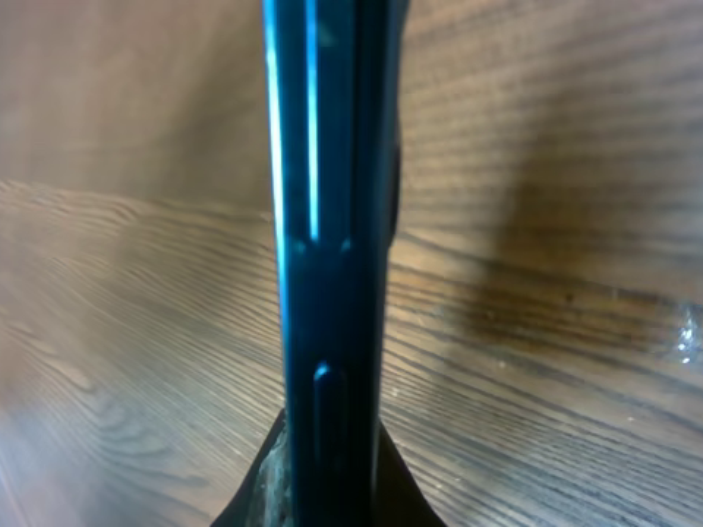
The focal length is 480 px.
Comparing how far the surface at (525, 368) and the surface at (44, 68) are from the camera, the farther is the surface at (44, 68).
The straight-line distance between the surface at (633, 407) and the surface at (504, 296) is 5.0 cm.
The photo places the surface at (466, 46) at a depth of 18.1 cm.
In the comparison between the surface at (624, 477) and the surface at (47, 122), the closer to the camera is the surface at (624, 477).
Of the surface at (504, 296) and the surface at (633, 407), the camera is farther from the surface at (504, 296).
